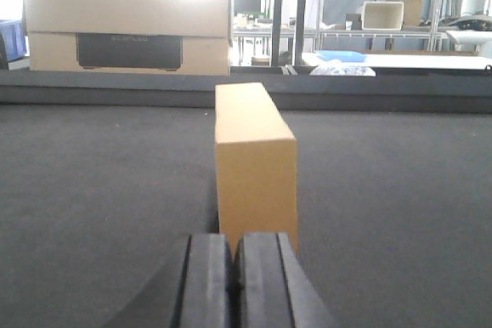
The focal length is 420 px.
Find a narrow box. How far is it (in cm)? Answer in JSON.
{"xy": [254, 161], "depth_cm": 28.5}
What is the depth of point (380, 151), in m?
0.71
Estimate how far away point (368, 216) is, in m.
0.49
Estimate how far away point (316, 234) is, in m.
0.46
